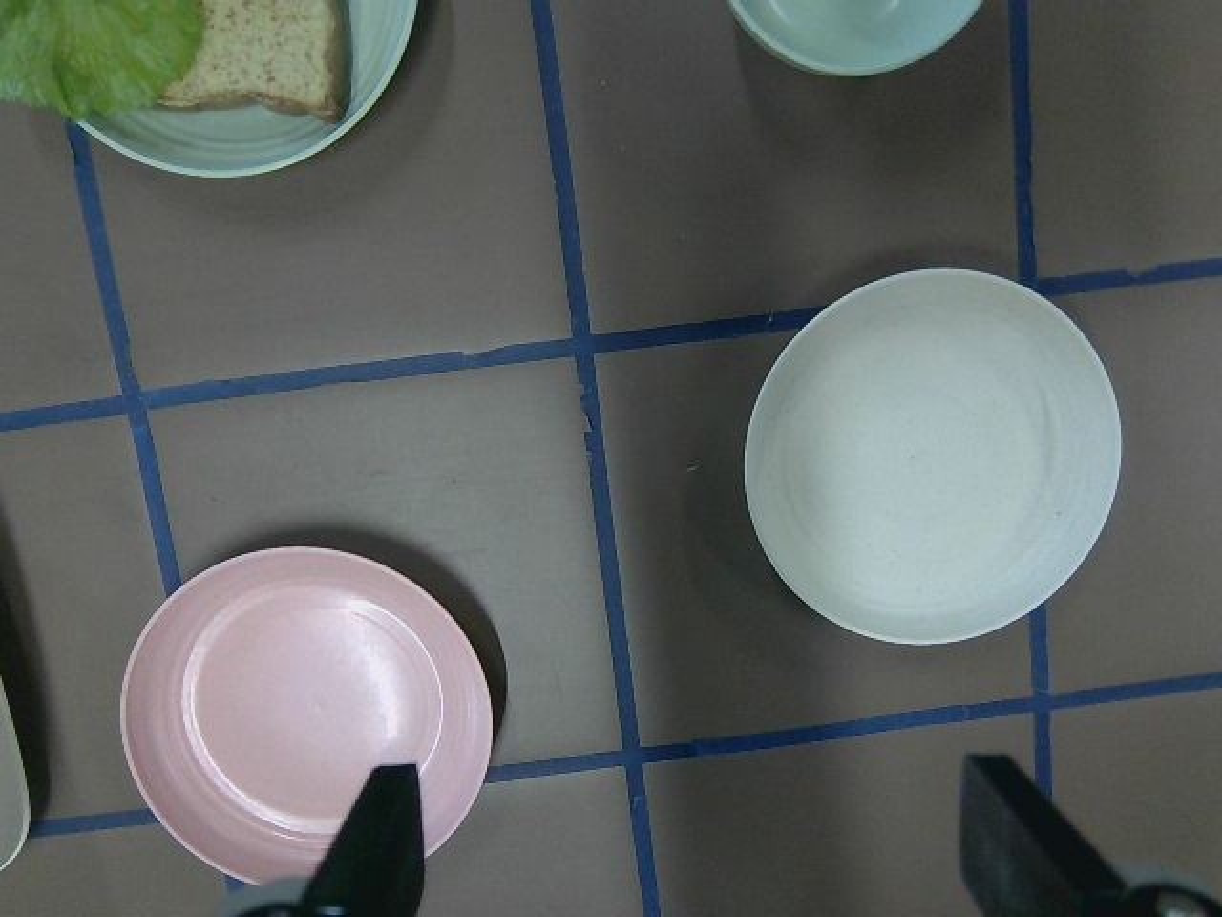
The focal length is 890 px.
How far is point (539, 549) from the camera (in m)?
0.498
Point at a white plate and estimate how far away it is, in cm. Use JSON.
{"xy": [936, 428], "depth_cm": 48.6}
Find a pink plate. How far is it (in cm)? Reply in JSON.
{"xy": [294, 669], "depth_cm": 50.2}
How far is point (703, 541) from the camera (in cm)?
50.1
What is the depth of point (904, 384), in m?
0.482
